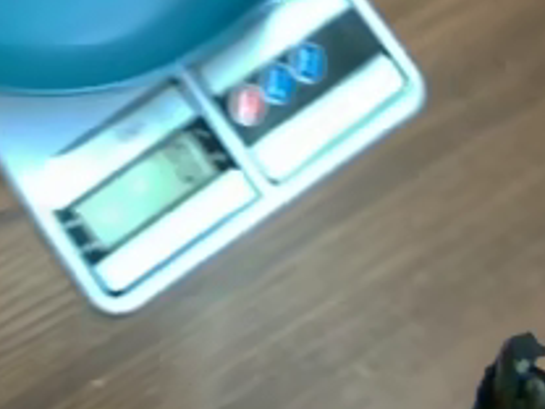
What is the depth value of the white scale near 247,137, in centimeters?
The camera is 32.6 centimeters from the white scale near 247,137.
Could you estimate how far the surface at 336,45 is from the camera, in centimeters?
Estimated at 33.6 centimeters.
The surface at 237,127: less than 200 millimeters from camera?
no
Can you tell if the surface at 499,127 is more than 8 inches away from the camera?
yes
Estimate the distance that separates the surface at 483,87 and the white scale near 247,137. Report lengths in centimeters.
They're about 10.2 centimeters apart.
